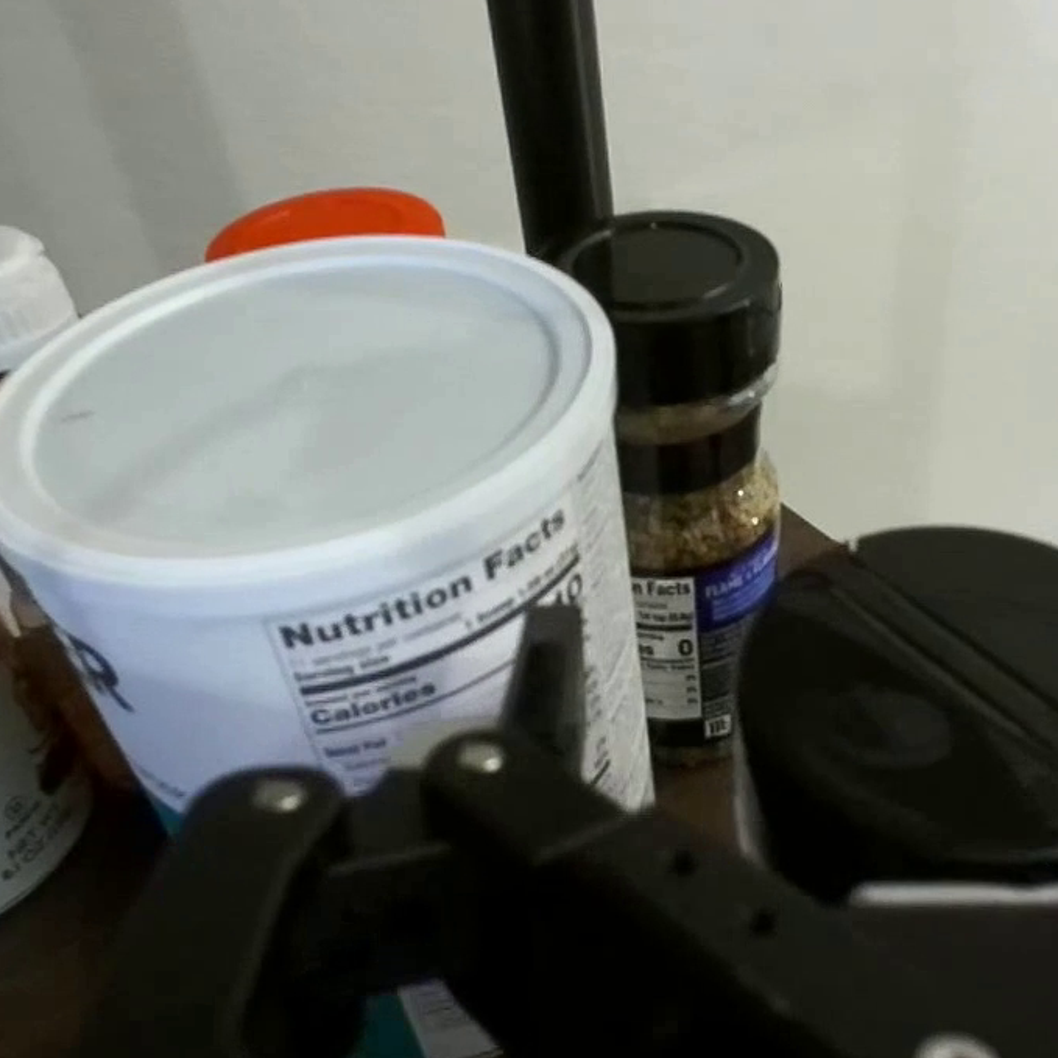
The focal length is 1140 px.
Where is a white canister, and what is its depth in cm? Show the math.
Position in the image: (293, 458)
Opposite edges: (9, 564), (618, 511)
Apparent size = √((618 − 9)² + (564 − 511)²) = 611 px
Real size ≈ 9.0 cm
Depth = focal length × real size / apparent size = 1140 × 9.0 / 611 = 16.8 cm
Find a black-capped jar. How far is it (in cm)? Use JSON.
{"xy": [681, 271], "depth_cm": 23.3}
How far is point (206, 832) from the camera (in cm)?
10.2
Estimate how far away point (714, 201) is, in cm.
57.8
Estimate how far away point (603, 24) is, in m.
0.493
